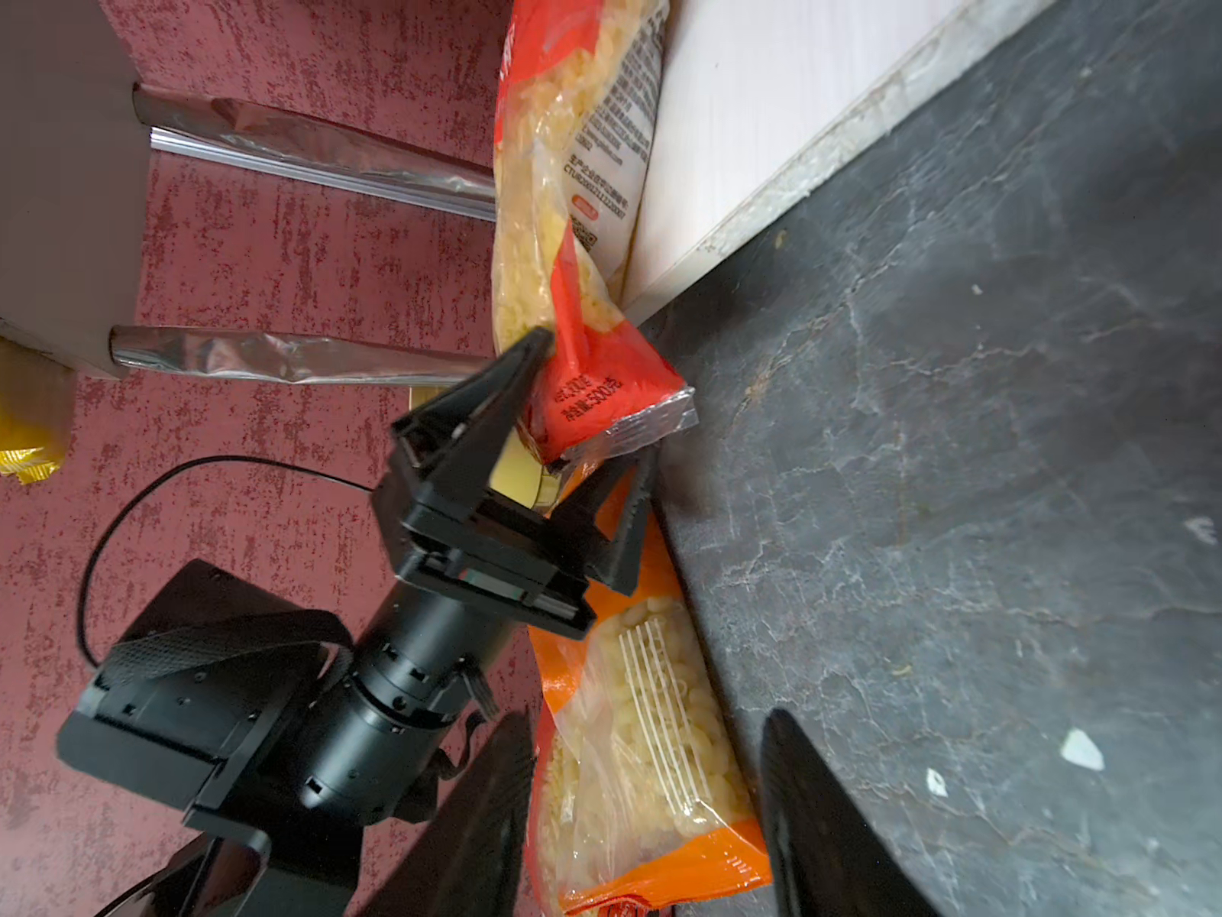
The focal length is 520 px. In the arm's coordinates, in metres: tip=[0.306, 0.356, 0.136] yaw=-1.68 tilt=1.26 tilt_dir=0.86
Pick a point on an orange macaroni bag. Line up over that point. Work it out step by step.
Orange macaroni bag: at (583, 49)
Spot straight below the gripper: (1047, 661)
Error right in the picture ≈ -0.076 m
Error up in the picture ≈ 0.196 m
Picture right, in the arm's axes = (cos(yaw), sin(yaw)) = (cos(-1.68), sin(-1.68)) = (-0.109, -0.994)
Picture up, in the arm's axes = (-sin(yaw), cos(yaw)) = (0.994, -0.109)
Move = error right × picture right + error up × picture up = -0.076 × (-0.109, -0.994) + 0.196 × (0.994, -0.109) = (0.203, 0.054) m
Goal = tip + move = (0.306, 0.356) + (0.203, 0.054) = (0.509, 0.410) m
Length of the move = √(0.203² + 0.054²) = 0.210 m
Already lined up (within 0.02 m)? 0.210 ≥ 0.02, so no
